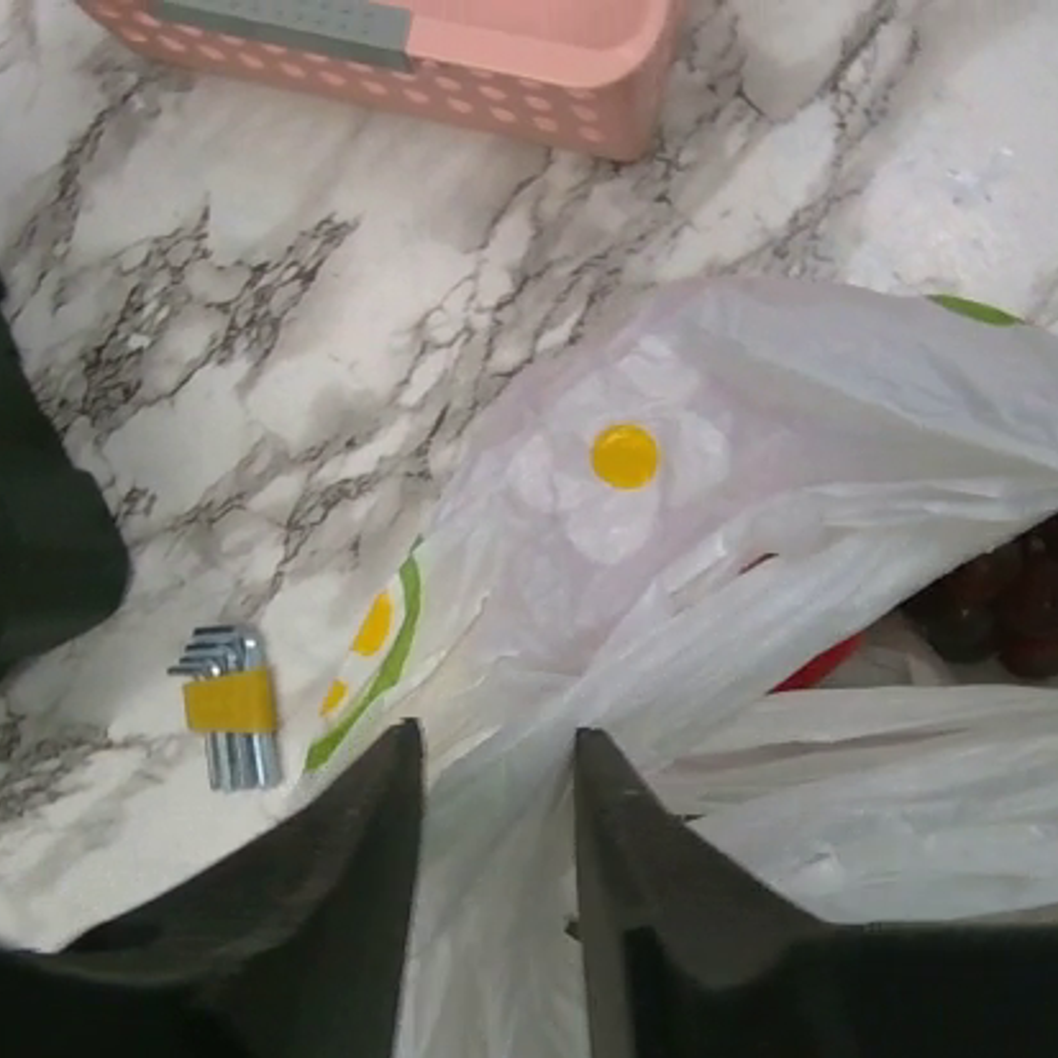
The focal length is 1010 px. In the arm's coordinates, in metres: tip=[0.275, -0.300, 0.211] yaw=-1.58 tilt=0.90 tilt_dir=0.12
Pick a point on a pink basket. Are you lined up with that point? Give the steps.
Pink basket: at (564, 75)
Going straight down, the gripper lands at: (511, 745)
Offset right in the image ≈ -0.004 m
Offset up in the image ≈ 0.162 m
Image right, in the arm's axes = (cos(yaw), sin(yaw)) = (cos(-1.58), sin(-1.58)) = (-0.009, -1.000)
Image up, in the arm's axes = (-sin(yaw), cos(yaw)) = (1.000, -0.009)
Move = offset right × image right + offset up × image up = -0.004 × (-0.009, -1.000) + 0.162 × (1.000, -0.009) = (0.162, 0.003) m
Goal = tip + move = (0.275, -0.300) + (0.162, 0.003) = (0.437, -0.297) m
Distance to move = √(0.162² + 0.003²) = 0.162 m
Lined up (within 0.02 m)? 0.162 ≥ 0.02, so no
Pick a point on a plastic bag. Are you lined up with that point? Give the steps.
Plastic bag: at (859, 436)
Going straight down, the gripper lands at: (511, 745)
Offset right in the image ≈ 0.054 m
Offset up in the image ≈ 0.047 m
Image right, in the arm's axes = (cos(yaw), sin(yaw)) = (cos(-1.58), sin(-1.58)) = (-0.009, -1.000)
Image up, in the arm's axes = (-sin(yaw), cos(yaw)) = (1.000, -0.009)
Move = offset right × image right + offset up × image up = 0.054 × (-0.009, -1.000) + 0.047 × (1.000, -0.009) = (0.047, -0.054) m
Goal = tip + move = (0.275, -0.300) + (0.047, -0.054) = (0.322, -0.354) m
Distance to move = √(0.047² + (-0.054)²) = 0.072 m
Lined up (within 0.02 m)? 0.072 ≥ 0.02, so no
